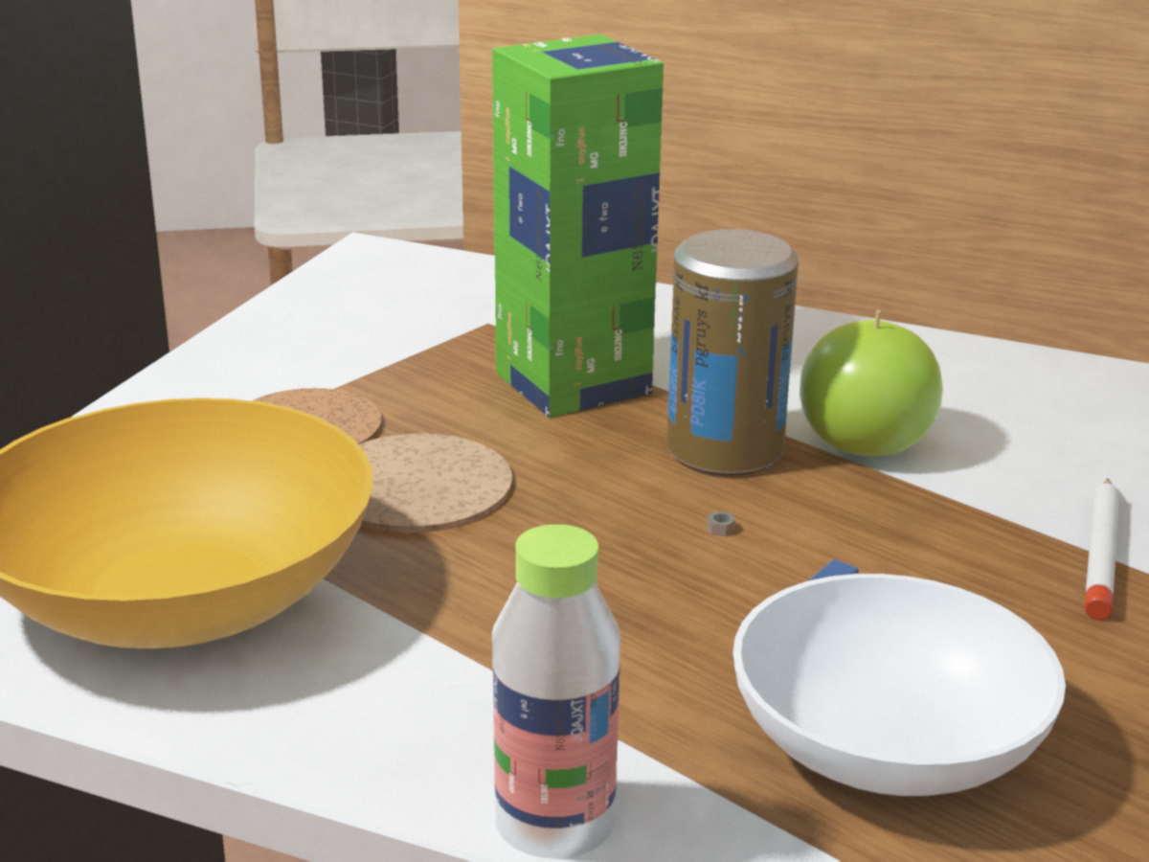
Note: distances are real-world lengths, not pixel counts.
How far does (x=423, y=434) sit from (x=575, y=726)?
0.361 metres

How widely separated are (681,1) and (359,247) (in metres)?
0.318

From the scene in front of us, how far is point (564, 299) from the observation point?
37.58 inches

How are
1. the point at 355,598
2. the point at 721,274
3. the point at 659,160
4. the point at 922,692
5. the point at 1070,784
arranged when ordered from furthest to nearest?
the point at 659,160 > the point at 721,274 > the point at 355,598 > the point at 922,692 > the point at 1070,784

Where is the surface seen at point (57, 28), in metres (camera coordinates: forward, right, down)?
(1.187, -0.364, -0.284)

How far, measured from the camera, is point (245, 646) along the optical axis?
77.6cm

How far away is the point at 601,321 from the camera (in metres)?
0.974

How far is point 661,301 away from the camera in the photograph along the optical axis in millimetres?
1144

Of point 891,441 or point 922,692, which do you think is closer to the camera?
point 922,692

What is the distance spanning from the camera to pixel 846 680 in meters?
0.748

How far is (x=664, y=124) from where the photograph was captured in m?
1.348

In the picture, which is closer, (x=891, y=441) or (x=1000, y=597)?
(x=1000, y=597)

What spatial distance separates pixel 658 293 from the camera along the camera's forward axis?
1155 millimetres

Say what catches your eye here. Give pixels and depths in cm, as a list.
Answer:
- nut [721,523]: 86.6 cm
- bottle [555,699]: 61.6 cm

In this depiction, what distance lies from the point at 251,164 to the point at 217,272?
299 mm

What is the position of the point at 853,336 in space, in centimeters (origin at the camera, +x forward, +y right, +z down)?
(91.9, 15.2, -5.1)

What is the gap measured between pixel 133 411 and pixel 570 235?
10.07 inches

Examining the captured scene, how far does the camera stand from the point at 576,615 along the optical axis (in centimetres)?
61.1
